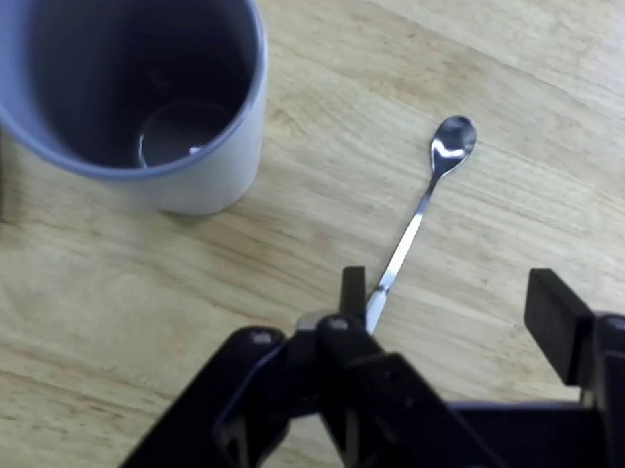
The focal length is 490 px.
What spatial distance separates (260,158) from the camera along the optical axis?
0.285 m

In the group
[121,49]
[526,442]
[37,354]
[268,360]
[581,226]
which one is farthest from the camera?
[581,226]

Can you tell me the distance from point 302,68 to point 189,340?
16.7 cm

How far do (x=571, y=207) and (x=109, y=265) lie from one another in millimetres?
271

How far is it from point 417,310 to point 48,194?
0.209 metres

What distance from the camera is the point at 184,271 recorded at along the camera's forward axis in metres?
0.276

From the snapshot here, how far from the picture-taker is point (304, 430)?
0.889ft

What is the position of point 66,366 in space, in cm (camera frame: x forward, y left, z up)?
(26.8, 12.6, -6.9)

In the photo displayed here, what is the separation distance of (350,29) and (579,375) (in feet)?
0.786

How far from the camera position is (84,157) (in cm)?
19.5

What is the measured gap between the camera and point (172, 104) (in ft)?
0.915

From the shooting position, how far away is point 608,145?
298 millimetres

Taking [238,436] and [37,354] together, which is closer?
[238,436]

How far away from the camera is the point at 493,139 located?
11.58 inches

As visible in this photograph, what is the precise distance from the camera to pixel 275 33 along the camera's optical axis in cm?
29.3

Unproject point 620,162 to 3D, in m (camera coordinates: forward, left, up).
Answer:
(0.297, -0.196, 0.046)

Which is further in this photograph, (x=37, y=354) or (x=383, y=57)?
(x=383, y=57)

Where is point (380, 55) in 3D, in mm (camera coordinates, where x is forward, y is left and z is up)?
(296, -41, 108)

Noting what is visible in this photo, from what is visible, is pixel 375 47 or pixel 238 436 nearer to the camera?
pixel 238 436

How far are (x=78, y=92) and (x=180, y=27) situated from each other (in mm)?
49

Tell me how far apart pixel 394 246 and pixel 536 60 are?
0.152m

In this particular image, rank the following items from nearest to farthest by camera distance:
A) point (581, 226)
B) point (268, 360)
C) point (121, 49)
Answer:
point (268, 360), point (121, 49), point (581, 226)

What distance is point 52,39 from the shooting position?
18.5cm
